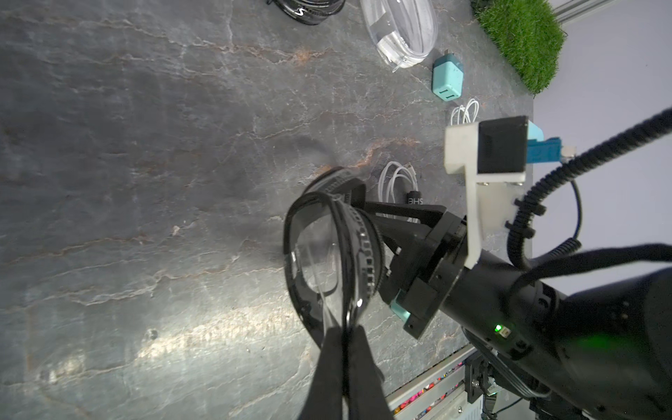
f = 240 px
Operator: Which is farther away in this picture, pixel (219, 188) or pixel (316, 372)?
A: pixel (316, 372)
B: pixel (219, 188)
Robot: B
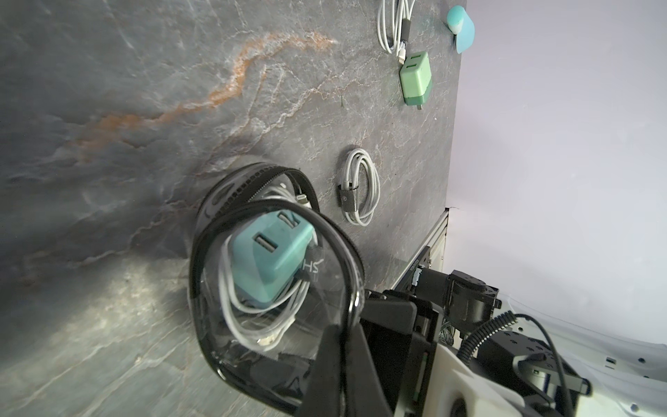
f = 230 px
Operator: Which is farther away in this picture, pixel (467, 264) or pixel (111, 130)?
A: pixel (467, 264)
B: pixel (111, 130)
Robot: A
